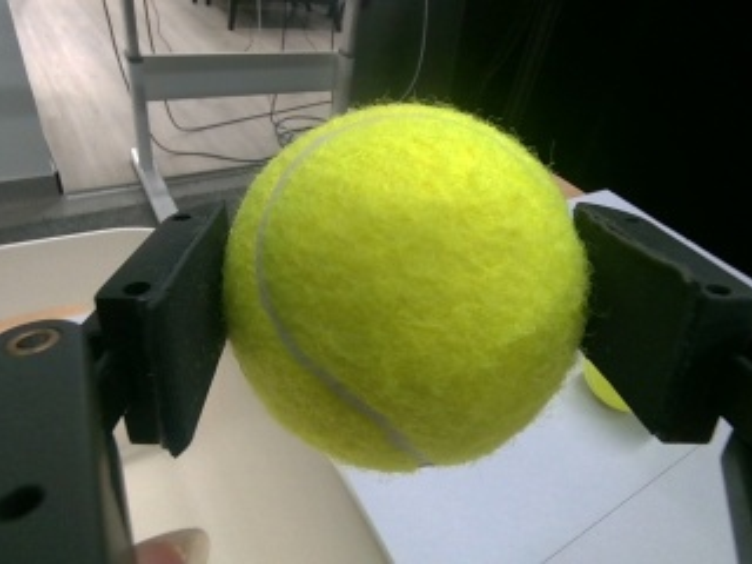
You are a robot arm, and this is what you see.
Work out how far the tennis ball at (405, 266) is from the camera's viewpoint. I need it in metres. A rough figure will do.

0.08 m, roughly.

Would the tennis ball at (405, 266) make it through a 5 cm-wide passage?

No.

